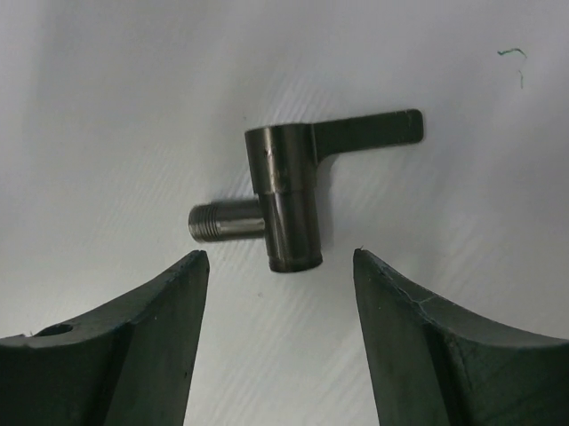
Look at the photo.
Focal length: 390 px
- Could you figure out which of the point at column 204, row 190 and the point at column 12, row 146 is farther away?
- The point at column 12, row 146
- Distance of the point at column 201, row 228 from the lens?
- 18.7 centimetres
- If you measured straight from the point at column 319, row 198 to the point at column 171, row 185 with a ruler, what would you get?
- 8.2 centimetres
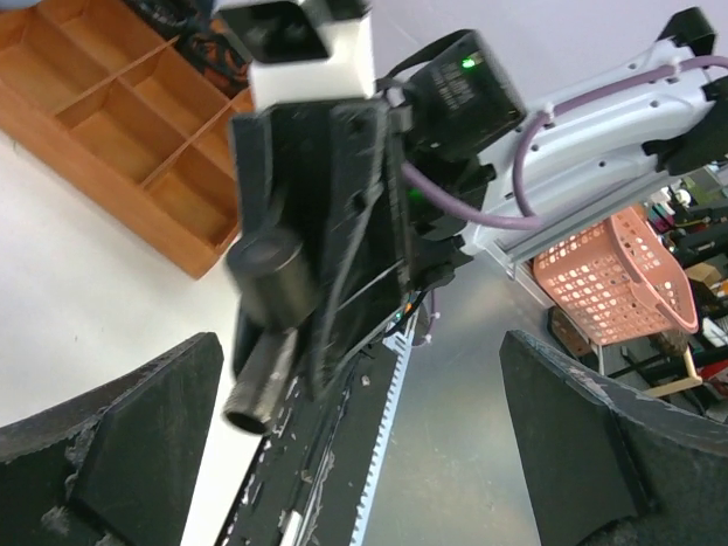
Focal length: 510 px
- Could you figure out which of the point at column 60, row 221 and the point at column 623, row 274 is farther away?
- The point at column 623, row 274
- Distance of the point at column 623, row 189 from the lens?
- 78.7 centimetres
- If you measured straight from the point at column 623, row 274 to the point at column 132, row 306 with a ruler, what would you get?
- 75.8 centimetres
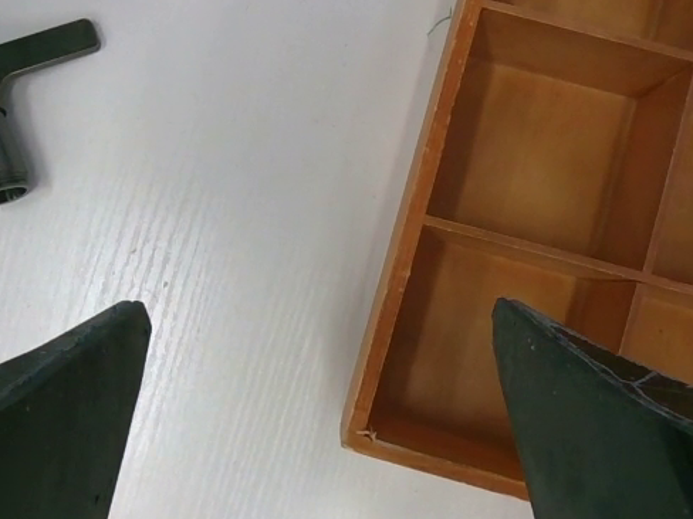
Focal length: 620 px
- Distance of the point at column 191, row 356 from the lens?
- 26.9 centimetres
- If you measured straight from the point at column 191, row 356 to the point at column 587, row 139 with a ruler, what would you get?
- 19.8 centimetres
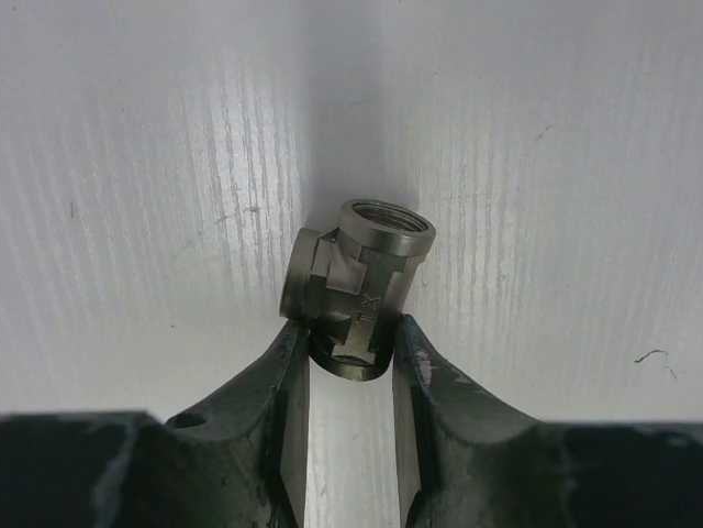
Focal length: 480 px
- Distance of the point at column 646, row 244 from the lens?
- 14.1 centimetres
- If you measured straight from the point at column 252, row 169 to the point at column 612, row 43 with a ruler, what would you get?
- 10.0 centimetres
